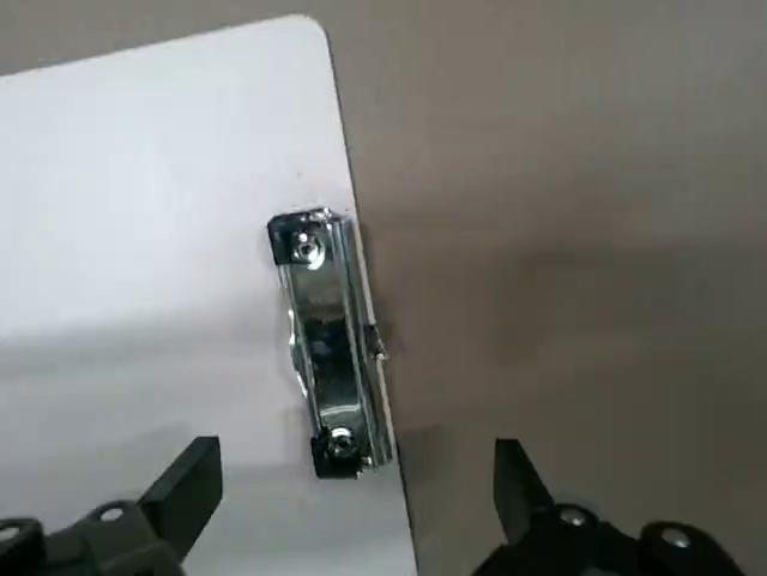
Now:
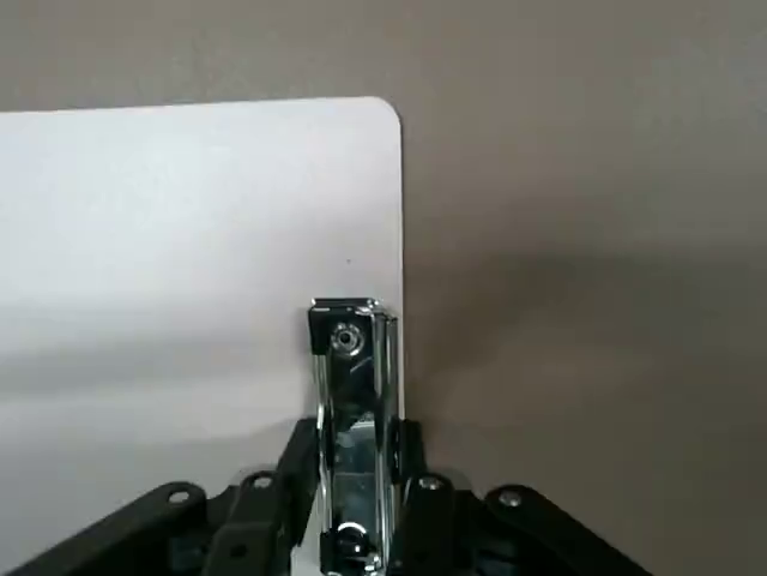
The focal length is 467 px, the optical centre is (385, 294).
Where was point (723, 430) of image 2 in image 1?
[708, 299]
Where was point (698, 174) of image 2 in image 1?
[666, 42]
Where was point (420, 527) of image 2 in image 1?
on the gripper
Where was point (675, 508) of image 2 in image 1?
[667, 382]
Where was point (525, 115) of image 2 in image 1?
out of view
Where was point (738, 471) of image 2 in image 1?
[726, 339]
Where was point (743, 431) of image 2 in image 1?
[728, 299]
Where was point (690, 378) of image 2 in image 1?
[673, 250]
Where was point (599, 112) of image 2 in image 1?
out of view
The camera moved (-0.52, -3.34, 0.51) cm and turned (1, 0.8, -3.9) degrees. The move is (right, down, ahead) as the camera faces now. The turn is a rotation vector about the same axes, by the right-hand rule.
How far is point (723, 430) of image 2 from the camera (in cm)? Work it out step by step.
Same point in image 1: (708, 299)
Lens distortion: small
Without the rotation = (708, 299) rotated by (-1, -0.8, 3.9) degrees = (697, 329)
Disparity in y = 329 − 430 = -101 px
Pixels from centre = 329 − 294 = 35 px
Depth = (focal length × move down − pixels from centre × move ahead) ÷ disparity = (467 × (-3.34) − 35 × 0.51) ÷ (-101) = (-1559.78 − 17.85) ÷ (-101) = -1577.63 ÷ (-101) = 15.6 cm
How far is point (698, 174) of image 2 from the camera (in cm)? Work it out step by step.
Same point in image 1: (666, 42)
Lens distortion: small
Without the rotation = (666, 42) rotated by (-1, -0.8, 3.9) degrees = (671, 74)
Disparity in y = 74 − 174 = -100 px
Pixels from centre = 74 − 294 = -220 px
Depth = (focal length × move down − pixels from centre × move ahead) ÷ disparity = (467 × (-3.34) − (-220) × 0.51) ÷ (-100) = (-1559.78 − (-112.2)) ÷ (-100) = -1447.58 ÷ (-100) = 14.5 cm
